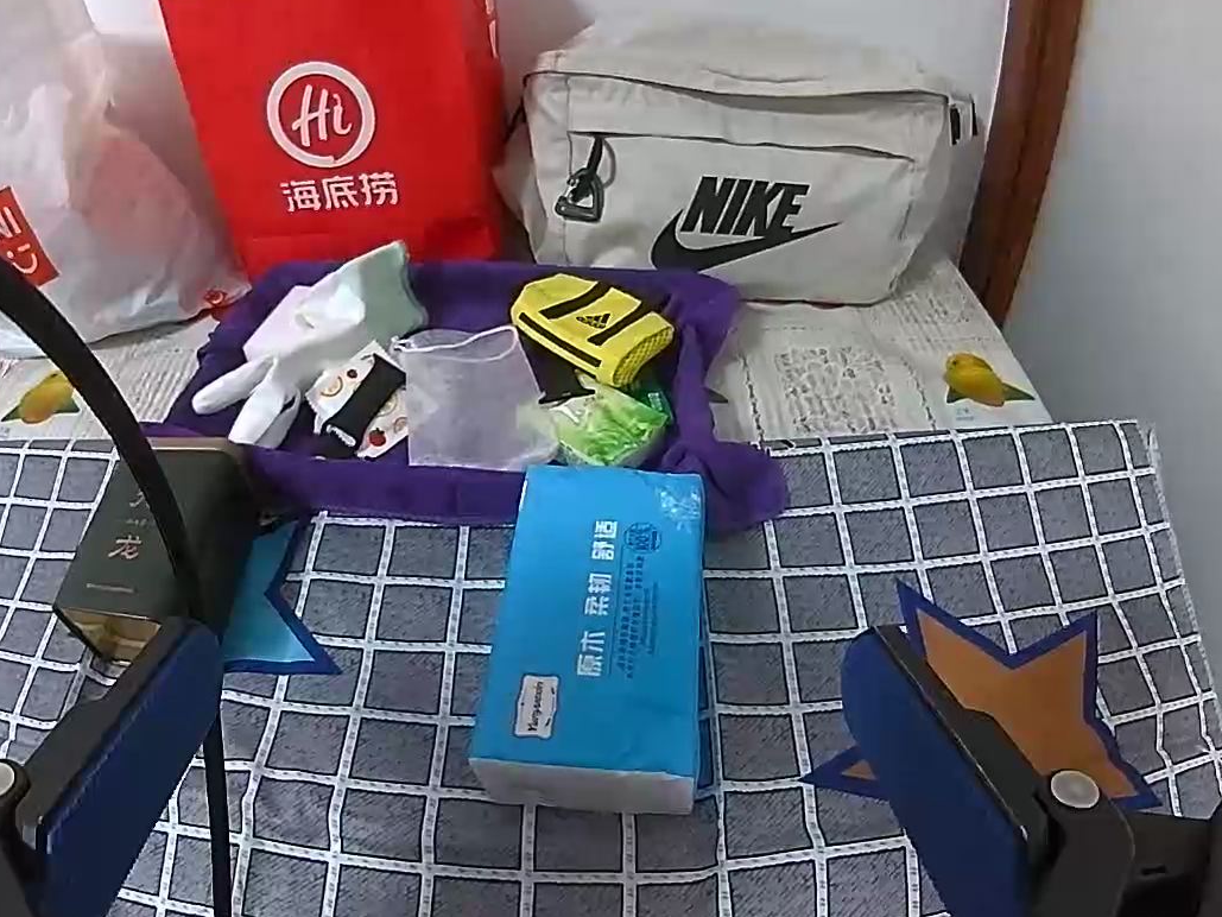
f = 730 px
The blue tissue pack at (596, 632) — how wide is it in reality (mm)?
~88 millimetres
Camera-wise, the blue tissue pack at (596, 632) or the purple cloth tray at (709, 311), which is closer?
The blue tissue pack
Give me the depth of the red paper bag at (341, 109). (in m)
~0.479 metres
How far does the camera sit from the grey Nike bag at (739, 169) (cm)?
~48.4 centimetres
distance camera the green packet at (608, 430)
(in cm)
~41.1 centimetres
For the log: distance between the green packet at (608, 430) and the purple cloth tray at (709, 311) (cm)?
~12.2 centimetres
